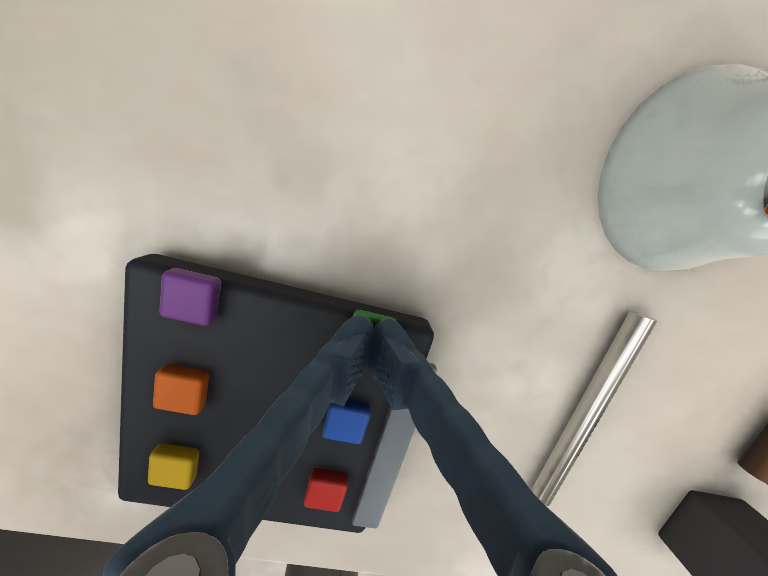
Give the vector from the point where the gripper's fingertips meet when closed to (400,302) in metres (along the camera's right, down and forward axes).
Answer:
(0.019, -0.021, 0.031)

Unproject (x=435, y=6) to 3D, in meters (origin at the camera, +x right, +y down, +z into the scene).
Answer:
(0.026, -0.144, 0.156)

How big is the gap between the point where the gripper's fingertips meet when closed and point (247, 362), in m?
0.077

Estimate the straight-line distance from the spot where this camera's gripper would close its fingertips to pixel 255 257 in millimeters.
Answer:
89

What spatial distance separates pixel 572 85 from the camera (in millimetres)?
170

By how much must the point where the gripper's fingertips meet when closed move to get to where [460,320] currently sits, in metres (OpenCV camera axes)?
(0.060, -0.008, 0.037)

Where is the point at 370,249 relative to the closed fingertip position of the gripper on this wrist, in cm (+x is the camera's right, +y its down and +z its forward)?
(-0.1, -5.5, 1.8)

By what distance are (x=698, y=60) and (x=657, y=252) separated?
0.350ft

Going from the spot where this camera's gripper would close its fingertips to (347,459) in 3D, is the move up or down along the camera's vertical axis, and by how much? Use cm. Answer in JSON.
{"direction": "down", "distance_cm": 8.8}

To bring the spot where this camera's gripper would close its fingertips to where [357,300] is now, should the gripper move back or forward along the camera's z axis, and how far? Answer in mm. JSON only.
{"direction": "forward", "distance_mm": 28}

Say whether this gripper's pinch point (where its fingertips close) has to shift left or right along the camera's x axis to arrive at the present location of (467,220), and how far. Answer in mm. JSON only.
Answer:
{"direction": "right", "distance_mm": 60}

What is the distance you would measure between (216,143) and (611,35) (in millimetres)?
223

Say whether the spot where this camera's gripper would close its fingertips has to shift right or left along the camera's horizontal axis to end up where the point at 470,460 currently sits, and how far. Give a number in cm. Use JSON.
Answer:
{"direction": "right", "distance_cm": 3.4}

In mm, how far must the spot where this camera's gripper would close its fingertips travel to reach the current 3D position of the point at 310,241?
72

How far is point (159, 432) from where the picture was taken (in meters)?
0.196

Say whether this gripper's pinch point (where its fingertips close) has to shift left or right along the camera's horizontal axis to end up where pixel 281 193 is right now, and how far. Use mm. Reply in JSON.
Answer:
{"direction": "left", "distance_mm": 53}

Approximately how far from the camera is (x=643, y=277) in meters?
0.209

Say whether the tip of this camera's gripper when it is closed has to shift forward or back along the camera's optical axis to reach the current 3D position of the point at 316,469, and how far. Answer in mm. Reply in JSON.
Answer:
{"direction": "forward", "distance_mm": 35}

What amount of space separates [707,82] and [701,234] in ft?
0.265

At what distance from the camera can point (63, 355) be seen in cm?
20.3
